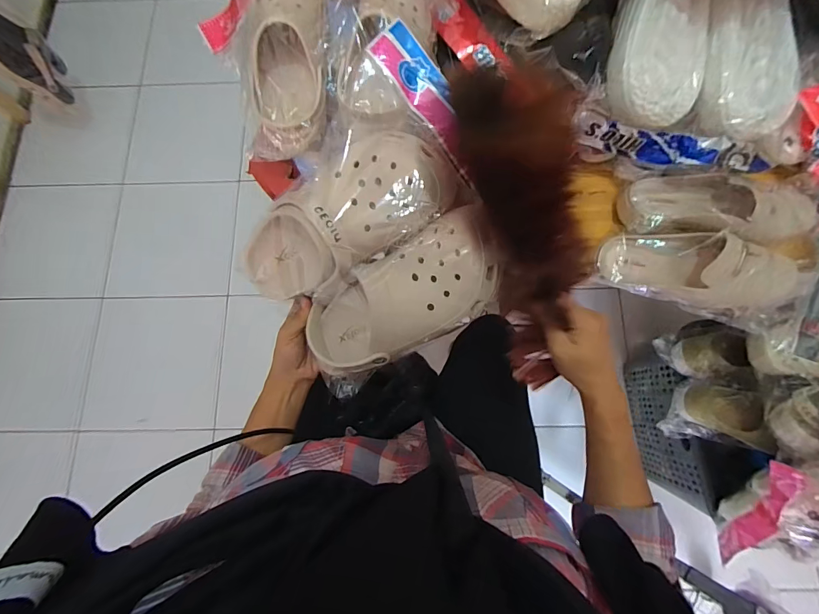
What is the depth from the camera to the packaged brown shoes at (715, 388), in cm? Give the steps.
Edges: (714, 321), (714, 441)
Physical size across the view ~ 22.5 cm
Size in pixels = 441 - 321 = 120 px
Focal length ~ 390 px
Depth = focal length * physical size / size in pixels = 390 * 22.5 / 120 = 73.1 cm
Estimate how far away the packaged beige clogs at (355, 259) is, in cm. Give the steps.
Edges: (261, 293), (453, 168)
Physical size across the view ~ 22.8 cm
Size in pixels = sqrt((453 - 261)**2 + (293 - 168)**2) = 229 px
Depth = focal length * physical size / size in pixels = 390 * 22.8 / 229 = 38.8 cm
